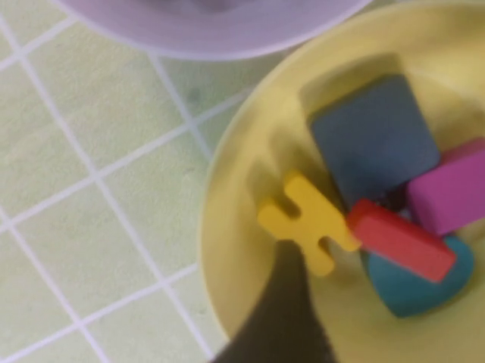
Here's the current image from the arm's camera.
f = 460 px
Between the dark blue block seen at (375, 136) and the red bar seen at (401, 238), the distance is 33 millimetres.
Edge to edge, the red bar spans 14 millimetres.
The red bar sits 143 millimetres from the camera.
